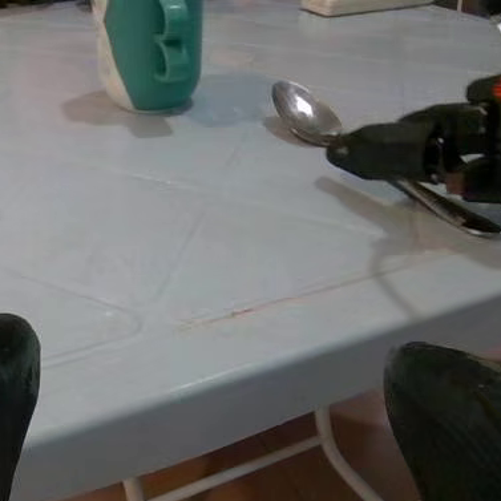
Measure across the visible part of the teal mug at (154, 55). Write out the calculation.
Actual size: about 7.2 cm
Opposite edges: (99, 55), (201, 55)
Size in the image = 201 - 99 = 102 px
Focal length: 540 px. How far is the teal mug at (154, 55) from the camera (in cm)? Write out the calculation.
Distance = focal length * actual size / size in the image = 540 * 7.2 / 102 = 38.1 cm
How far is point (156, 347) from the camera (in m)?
0.21
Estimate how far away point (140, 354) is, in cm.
20.5
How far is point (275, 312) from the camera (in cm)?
22.4
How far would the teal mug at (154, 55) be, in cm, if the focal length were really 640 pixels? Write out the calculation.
Distance = focal length * actual size / size in the image = 640 * 7.2 / 102 = 45.2 cm
